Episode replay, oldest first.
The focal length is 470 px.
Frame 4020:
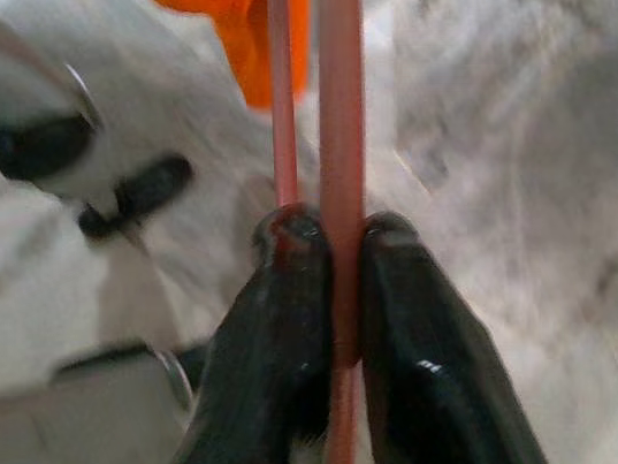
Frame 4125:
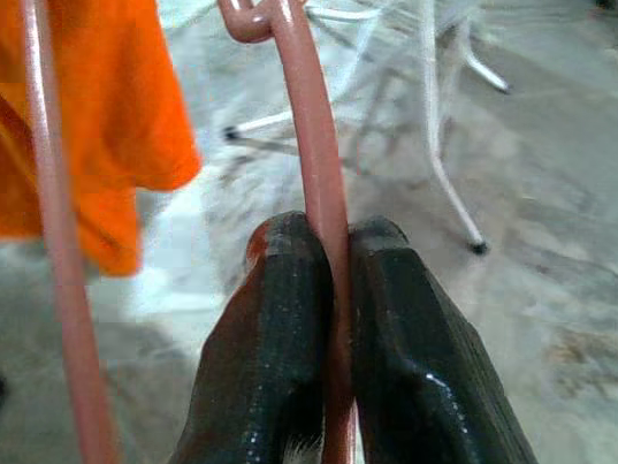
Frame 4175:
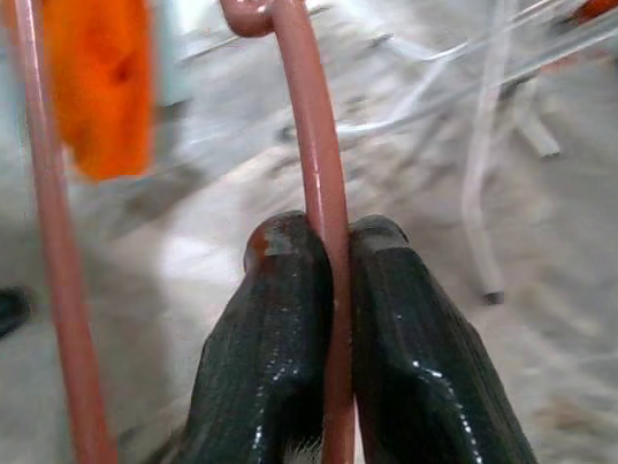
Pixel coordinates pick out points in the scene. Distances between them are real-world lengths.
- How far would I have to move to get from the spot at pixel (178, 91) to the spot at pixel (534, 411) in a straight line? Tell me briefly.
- Roughly 0.93 metres.
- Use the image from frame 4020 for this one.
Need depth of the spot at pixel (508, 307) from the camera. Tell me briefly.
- Depth: 0.71 metres.
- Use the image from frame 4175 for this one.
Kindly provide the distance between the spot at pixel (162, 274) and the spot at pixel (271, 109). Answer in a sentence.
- That's roughly 0.44 metres.
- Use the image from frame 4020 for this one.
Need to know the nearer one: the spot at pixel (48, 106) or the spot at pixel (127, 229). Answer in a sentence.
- Pretty sure it's the spot at pixel (48, 106).
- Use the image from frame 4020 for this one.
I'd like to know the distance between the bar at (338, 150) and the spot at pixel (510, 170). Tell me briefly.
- 0.73 metres or so.
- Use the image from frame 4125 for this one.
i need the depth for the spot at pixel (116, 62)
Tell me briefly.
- 0.29 metres from the camera.
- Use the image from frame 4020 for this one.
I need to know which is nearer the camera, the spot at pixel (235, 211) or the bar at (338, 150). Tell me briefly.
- The bar at (338, 150).
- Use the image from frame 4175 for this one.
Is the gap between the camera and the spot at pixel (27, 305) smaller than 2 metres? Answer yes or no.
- yes
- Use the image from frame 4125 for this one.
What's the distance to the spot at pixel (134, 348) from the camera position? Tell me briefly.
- Depth: 0.76 metres.
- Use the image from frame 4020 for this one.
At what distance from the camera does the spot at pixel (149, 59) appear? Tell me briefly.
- 0.76 metres or so.
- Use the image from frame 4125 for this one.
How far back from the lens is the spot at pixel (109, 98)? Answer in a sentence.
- The spot at pixel (109, 98) sits about 0.32 metres away.
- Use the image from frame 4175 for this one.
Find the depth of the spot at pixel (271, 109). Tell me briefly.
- Roughly 1.05 metres.
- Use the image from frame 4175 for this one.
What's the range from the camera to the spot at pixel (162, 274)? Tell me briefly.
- Around 0.85 metres.
